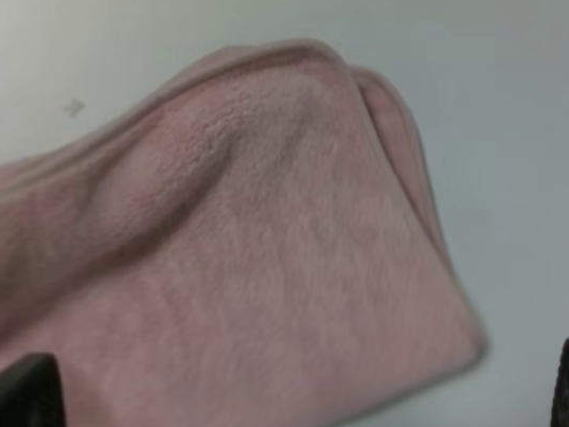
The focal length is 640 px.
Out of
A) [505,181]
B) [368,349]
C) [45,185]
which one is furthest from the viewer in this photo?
[505,181]

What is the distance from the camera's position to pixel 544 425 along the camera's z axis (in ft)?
1.106

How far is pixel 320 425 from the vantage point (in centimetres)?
31.9

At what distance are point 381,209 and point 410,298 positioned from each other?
0.139ft

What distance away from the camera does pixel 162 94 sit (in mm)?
271

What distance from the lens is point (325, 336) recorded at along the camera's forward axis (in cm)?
30.2

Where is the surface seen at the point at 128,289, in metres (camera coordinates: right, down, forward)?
(-0.071, 0.035, 0.297)

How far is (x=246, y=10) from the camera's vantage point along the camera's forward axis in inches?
12.66

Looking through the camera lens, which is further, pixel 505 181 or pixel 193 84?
pixel 505 181

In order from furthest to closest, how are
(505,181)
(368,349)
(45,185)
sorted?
(505,181) → (368,349) → (45,185)

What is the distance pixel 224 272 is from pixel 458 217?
0.407ft

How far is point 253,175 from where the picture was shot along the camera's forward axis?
0.945 feet

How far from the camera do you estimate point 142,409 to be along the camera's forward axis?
298 mm

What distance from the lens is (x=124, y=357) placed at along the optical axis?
0.298 m

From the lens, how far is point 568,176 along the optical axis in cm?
33.8

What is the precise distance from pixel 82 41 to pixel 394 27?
0.503ft

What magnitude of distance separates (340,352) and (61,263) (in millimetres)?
130

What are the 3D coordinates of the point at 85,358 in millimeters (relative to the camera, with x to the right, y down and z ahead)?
(-91, 66, 296)

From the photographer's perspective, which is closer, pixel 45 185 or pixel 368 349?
pixel 45 185

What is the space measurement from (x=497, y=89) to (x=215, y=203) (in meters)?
0.159

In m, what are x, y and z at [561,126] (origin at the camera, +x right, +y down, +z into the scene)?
(0.144, -0.045, 0.338)

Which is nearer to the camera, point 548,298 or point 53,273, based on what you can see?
point 53,273

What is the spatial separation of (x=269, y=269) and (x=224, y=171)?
53 millimetres
